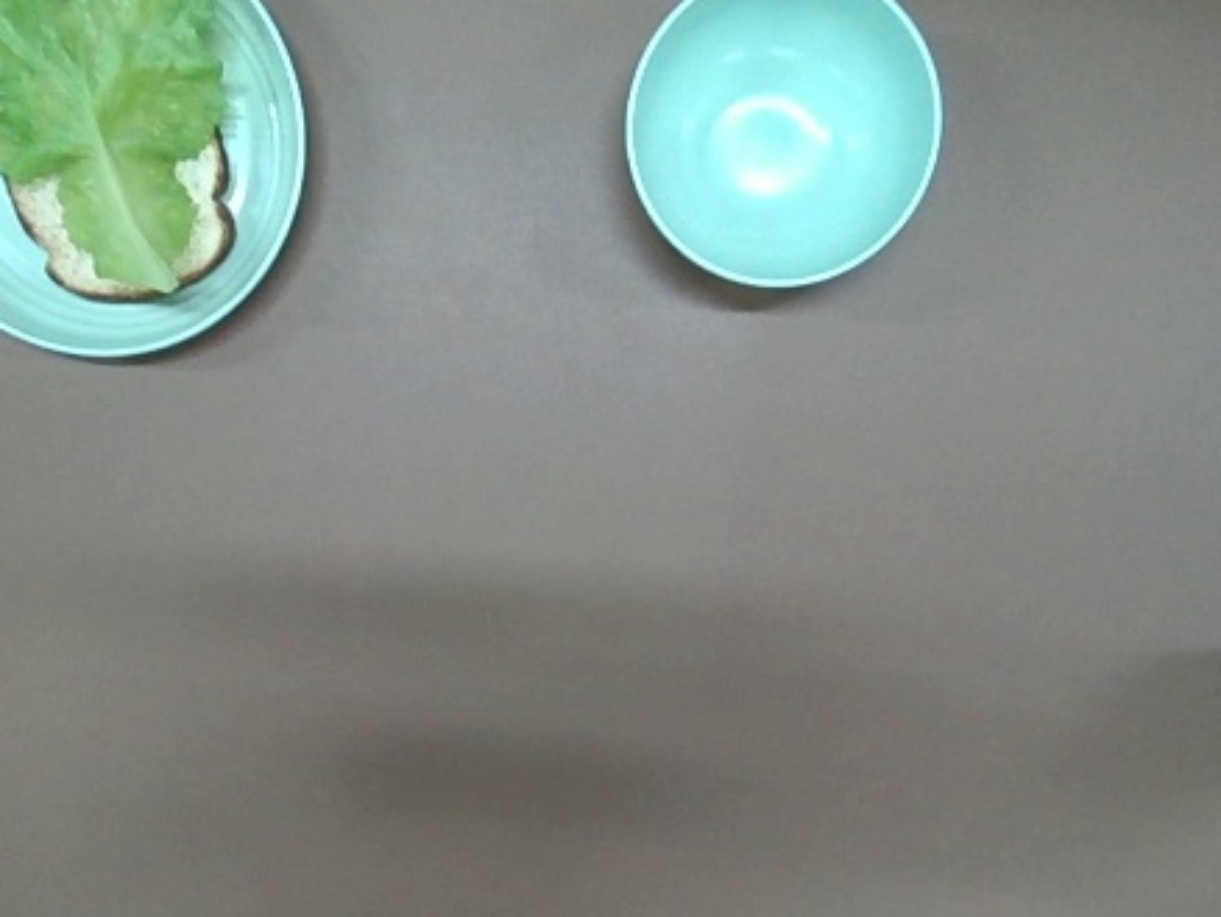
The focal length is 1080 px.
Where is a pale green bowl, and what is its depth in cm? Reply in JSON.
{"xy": [781, 118], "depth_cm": 50.3}
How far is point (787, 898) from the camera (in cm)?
58.5
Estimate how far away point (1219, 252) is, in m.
0.52
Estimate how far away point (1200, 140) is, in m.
0.51
